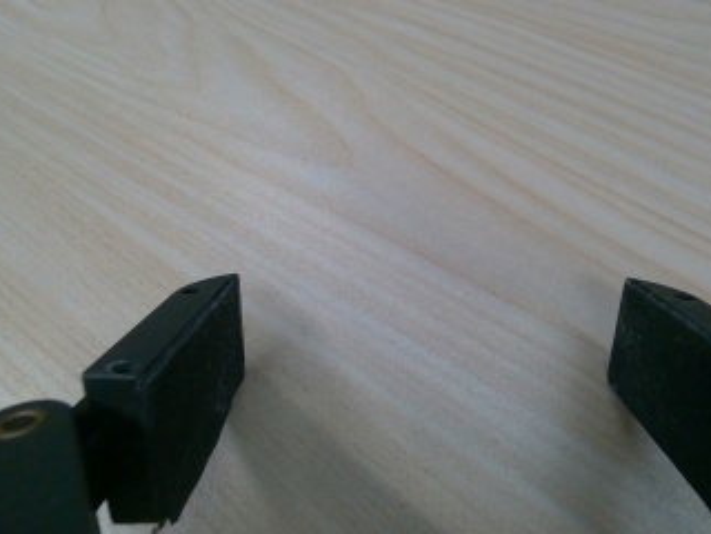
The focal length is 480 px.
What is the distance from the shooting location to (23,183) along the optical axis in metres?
0.14

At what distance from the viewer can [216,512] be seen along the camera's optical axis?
94mm

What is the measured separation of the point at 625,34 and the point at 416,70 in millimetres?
71

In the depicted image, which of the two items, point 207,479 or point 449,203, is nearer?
point 207,479

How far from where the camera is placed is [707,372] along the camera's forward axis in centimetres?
6.5

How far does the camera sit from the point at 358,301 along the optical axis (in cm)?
11.4

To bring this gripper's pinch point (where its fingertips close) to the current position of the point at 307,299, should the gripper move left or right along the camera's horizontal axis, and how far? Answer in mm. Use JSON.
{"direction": "left", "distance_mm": 25}

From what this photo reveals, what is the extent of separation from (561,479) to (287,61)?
5.43 inches

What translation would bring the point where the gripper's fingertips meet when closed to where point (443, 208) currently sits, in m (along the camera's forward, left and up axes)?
(0.013, -0.009, 0.022)

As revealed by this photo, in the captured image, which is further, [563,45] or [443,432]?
[563,45]

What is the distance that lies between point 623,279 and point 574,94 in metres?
0.06

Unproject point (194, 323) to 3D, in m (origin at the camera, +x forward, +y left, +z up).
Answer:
(0.070, 0.023, -0.008)

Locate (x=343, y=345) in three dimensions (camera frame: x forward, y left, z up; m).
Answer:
(0.109, 0.003, -0.018)

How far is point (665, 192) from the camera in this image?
0.406 feet

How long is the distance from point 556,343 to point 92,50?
166 mm

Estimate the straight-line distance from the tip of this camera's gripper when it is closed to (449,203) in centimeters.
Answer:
2.9

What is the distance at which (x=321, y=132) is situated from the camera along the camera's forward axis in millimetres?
139

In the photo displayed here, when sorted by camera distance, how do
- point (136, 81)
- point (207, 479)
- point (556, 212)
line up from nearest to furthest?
1. point (207, 479)
2. point (556, 212)
3. point (136, 81)

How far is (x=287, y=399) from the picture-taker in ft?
0.34

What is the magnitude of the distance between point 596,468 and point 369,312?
0.06 meters

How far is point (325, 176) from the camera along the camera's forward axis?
131 mm

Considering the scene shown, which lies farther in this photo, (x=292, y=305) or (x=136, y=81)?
(x=136, y=81)

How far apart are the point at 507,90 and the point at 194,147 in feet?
0.31

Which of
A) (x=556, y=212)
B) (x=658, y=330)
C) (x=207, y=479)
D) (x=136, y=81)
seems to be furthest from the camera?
(x=136, y=81)

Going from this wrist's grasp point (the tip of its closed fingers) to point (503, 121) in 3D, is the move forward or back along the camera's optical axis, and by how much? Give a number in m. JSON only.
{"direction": "forward", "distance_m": 0.026}

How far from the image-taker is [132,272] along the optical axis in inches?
4.72

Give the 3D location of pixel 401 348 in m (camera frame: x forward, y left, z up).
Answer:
(0.108, -0.010, -0.018)
